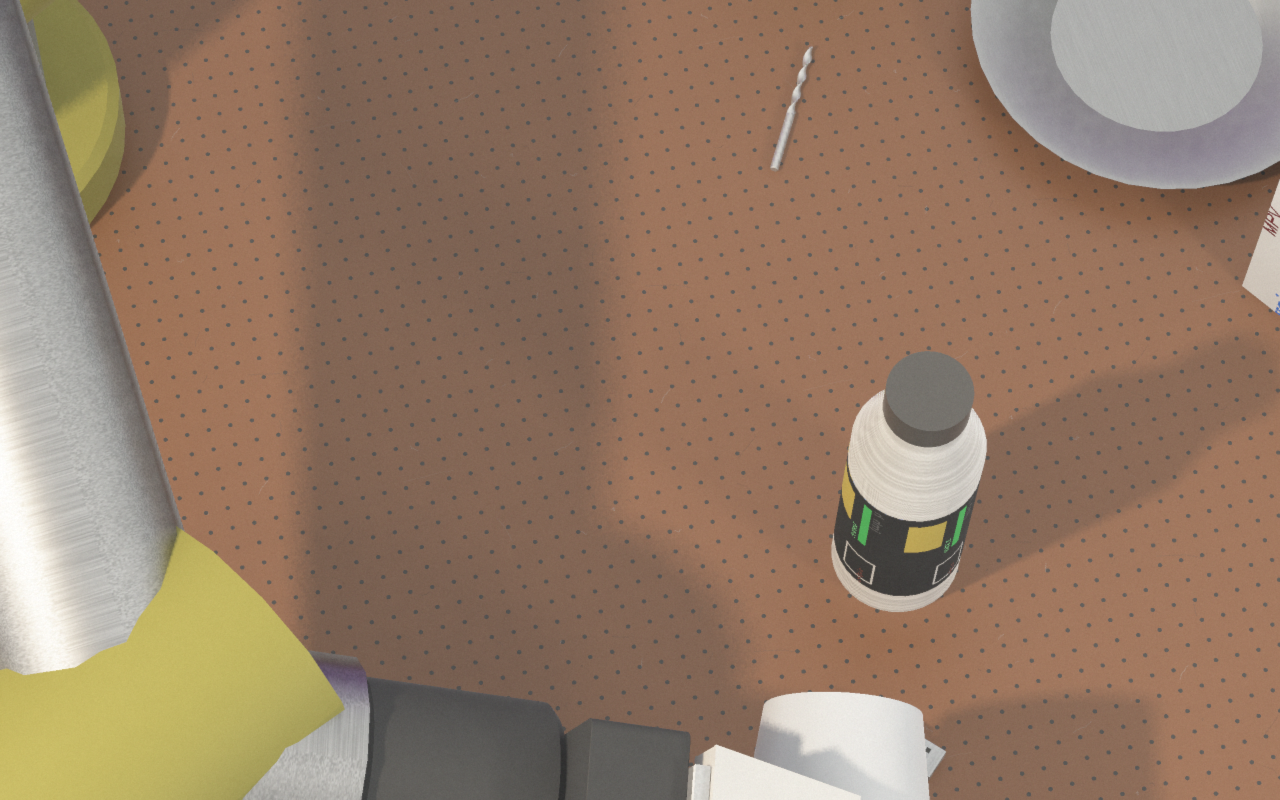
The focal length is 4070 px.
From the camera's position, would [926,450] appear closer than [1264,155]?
Yes

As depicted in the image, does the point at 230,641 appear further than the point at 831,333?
No

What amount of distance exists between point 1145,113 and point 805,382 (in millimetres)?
177

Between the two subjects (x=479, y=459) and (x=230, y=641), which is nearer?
(x=230, y=641)

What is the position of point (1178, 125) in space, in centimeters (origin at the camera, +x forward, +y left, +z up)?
(157.4, -20.8, 10.6)

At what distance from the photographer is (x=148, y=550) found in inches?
49.69

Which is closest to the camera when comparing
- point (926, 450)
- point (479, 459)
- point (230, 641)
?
point (230, 641)

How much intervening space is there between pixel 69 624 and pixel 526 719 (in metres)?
0.154

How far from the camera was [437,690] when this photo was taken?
4.301ft

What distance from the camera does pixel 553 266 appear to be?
1.544 meters

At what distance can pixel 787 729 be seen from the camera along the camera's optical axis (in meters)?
1.347

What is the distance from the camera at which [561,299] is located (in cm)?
153.8

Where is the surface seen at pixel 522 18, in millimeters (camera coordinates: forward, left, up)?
(1591, 46, 149)

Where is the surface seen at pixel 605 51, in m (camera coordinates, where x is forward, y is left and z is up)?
(1.586, 0.013, 0.136)

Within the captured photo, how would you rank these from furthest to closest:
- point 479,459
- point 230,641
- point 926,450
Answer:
point 479,459 → point 926,450 → point 230,641

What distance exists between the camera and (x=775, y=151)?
5.136ft

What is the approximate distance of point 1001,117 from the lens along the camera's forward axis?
157.8cm

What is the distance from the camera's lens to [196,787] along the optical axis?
1.251 meters

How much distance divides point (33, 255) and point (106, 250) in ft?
0.950

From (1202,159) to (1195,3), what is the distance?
76 millimetres

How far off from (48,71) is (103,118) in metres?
0.030

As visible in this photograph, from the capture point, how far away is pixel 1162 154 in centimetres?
156.0

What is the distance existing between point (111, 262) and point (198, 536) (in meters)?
0.119
